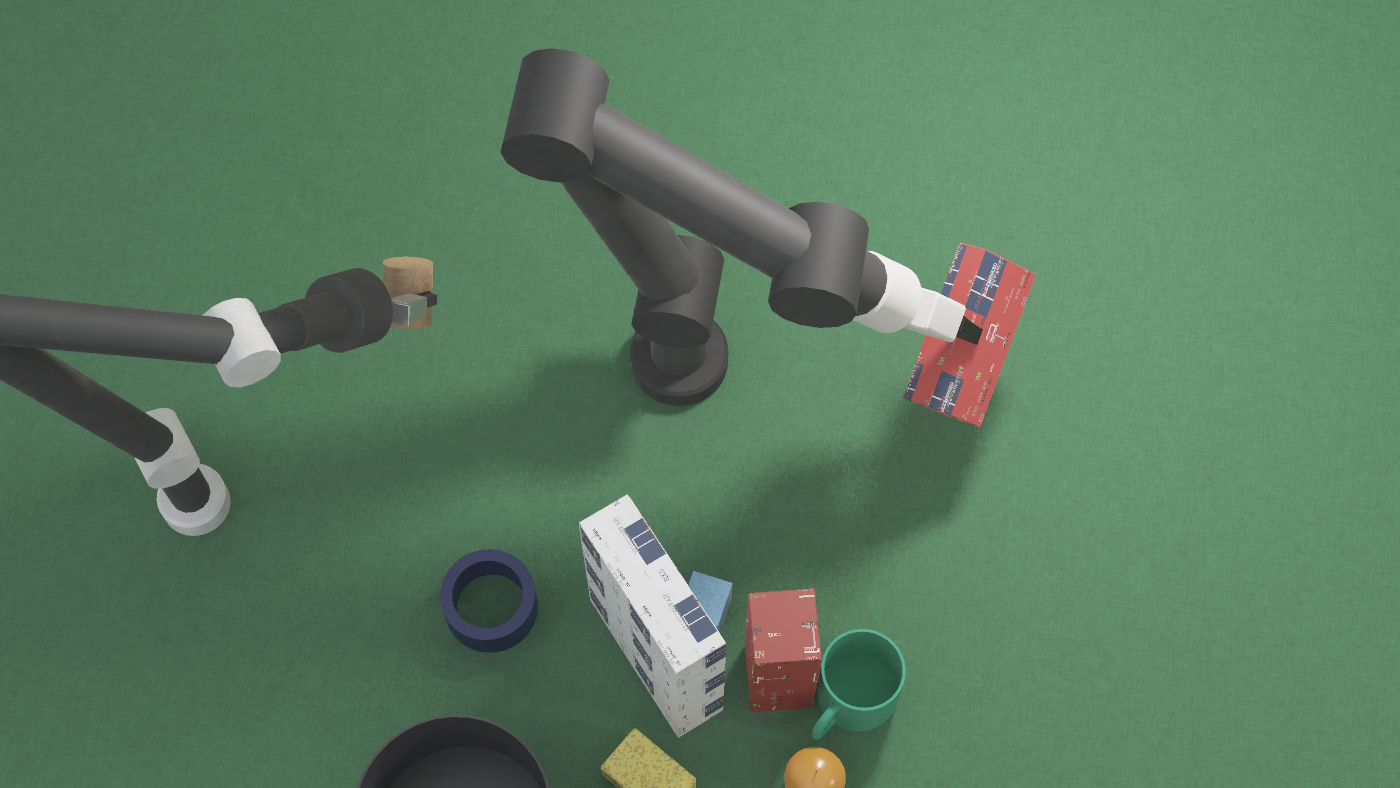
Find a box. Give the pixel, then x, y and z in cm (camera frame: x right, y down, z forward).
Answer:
(782, 650), at (8.2, 25.5, 208.9)

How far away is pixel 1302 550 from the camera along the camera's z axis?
2328 millimetres

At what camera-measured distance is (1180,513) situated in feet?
7.693

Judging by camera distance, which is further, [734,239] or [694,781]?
[694,781]

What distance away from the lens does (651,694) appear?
2.253m

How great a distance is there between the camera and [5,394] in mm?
2400

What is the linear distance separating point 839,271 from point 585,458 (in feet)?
1.649

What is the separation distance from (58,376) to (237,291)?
1.736 ft

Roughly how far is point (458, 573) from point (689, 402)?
1.090ft

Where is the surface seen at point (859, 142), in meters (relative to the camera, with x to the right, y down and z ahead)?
(0.193, -0.304, 2.534)

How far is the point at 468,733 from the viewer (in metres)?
2.188

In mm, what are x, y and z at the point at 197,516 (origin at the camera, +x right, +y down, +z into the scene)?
(-552, 135, 2305)

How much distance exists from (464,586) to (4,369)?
61.4 centimetres

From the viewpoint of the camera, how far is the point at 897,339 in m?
2.430

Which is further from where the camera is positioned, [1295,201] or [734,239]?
[1295,201]

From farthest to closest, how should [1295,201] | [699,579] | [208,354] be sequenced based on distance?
[1295,201]
[699,579]
[208,354]

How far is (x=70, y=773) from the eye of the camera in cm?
222.6

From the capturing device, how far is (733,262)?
2.469m
